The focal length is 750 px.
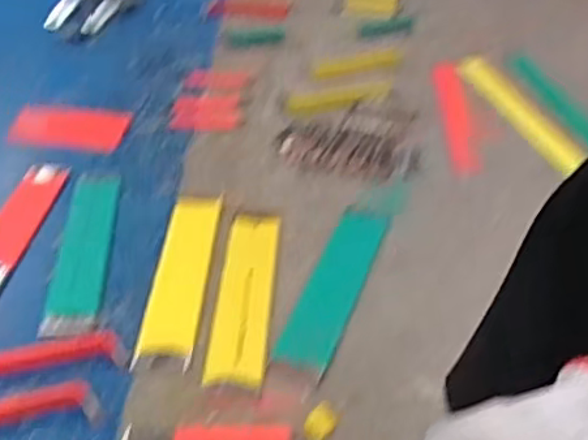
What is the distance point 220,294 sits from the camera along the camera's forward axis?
1.124 meters

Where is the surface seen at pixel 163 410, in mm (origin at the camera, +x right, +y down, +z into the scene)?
(-166, 243, 951)

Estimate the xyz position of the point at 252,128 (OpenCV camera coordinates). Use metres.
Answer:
(-0.083, -0.184, 1.501)

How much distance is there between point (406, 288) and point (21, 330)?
0.566 m

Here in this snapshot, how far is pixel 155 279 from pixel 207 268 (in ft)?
0.282

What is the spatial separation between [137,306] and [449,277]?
46.1 centimetres

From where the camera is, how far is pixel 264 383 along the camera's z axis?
3.246ft

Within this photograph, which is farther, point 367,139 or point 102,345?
point 367,139

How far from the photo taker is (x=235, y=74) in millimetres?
1676

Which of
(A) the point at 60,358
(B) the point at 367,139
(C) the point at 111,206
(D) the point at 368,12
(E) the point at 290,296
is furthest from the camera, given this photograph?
(D) the point at 368,12

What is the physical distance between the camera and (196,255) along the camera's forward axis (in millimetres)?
1181

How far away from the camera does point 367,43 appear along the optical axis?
178.5cm

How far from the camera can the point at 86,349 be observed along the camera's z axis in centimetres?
99.7

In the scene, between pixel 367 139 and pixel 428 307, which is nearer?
pixel 428 307

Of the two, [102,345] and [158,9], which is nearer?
[102,345]

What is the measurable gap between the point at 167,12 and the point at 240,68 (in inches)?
14.86

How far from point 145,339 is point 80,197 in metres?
0.363

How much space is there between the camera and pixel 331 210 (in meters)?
1.275

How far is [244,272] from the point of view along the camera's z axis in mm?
1170

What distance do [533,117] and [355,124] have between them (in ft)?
1.245

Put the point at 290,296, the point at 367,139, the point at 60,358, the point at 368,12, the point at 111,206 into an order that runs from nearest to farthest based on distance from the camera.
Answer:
the point at 60,358 → the point at 290,296 → the point at 111,206 → the point at 367,139 → the point at 368,12

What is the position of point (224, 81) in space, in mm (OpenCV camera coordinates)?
(-153, -308, 1665)

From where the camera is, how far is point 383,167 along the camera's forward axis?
137.2 cm
